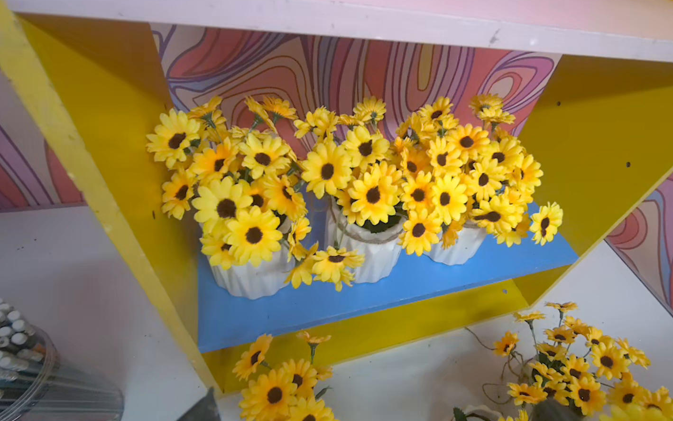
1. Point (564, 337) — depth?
Approx. 346 millimeters
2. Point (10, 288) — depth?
Approx. 481 millimeters
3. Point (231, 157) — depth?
Approx. 231 millimeters
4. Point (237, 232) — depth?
Approx. 223 millimeters
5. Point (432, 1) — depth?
Approx. 160 millimeters
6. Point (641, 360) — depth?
Approx. 296 millimeters
